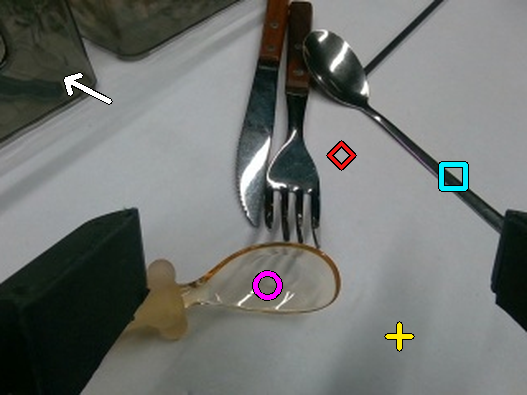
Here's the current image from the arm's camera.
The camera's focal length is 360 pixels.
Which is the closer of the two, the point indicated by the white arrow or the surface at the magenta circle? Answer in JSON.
{"result": "surface at the magenta circle"}
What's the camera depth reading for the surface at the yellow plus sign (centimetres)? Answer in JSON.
{"result_cm": 12}
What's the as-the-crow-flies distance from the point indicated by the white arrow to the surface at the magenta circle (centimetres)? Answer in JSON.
{"result_cm": 14}
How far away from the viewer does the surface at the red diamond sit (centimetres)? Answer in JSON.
{"result_cm": 17}
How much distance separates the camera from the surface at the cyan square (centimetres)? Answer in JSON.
{"result_cm": 17}
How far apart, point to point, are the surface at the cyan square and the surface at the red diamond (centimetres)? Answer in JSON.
{"result_cm": 6}
